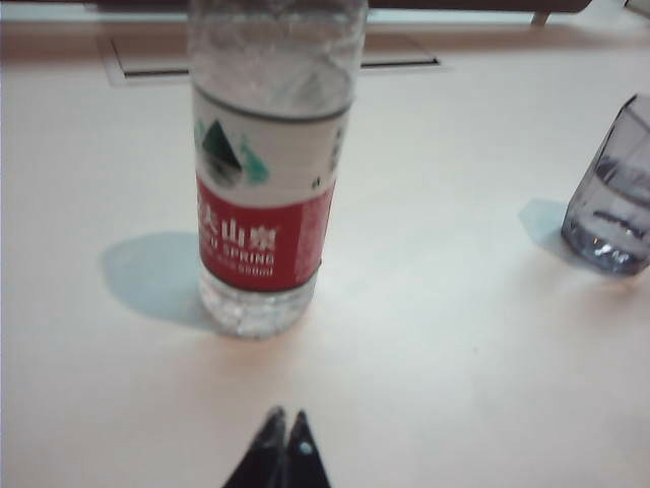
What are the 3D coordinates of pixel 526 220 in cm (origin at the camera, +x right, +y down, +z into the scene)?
(15.6, -2.0, 37.4)

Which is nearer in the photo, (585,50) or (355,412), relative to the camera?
(355,412)

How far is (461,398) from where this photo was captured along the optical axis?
245mm

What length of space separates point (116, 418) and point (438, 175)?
30.3cm

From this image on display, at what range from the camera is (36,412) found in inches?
8.10

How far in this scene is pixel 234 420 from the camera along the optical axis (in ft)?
0.712

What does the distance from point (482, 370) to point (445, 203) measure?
0.153m

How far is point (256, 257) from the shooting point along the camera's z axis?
8.17 inches

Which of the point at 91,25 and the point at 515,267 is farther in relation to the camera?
the point at 91,25

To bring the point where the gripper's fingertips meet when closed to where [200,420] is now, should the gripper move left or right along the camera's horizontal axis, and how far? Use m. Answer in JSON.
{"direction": "left", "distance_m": 0.053}

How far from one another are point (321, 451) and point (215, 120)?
15.2 cm

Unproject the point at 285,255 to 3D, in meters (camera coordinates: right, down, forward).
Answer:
(-0.022, 0.005, 0.210)

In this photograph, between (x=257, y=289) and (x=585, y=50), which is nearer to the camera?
(x=257, y=289)

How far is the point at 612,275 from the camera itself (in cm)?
33.9

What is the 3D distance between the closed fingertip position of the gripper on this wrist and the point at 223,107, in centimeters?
11.4

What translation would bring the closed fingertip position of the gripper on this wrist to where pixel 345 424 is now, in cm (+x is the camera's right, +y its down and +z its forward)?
(1.5, 4.9, 13.0)

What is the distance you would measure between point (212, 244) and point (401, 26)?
1.935 feet

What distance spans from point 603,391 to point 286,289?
0.190m

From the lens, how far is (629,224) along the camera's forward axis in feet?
1.034

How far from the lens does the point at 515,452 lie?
0.228m

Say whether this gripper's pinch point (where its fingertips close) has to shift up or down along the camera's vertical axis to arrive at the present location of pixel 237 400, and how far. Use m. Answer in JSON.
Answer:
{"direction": "down", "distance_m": 0.037}

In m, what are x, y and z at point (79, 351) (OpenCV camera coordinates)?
(-0.126, 0.053, 0.230)

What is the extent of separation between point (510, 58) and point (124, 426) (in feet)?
2.175

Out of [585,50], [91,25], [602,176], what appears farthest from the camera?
[585,50]

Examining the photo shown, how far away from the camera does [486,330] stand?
0.281 metres

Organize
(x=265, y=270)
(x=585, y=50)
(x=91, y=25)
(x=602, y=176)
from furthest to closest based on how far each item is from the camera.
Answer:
1. (x=585, y=50)
2. (x=91, y=25)
3. (x=602, y=176)
4. (x=265, y=270)

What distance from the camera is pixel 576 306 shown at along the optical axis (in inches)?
12.18
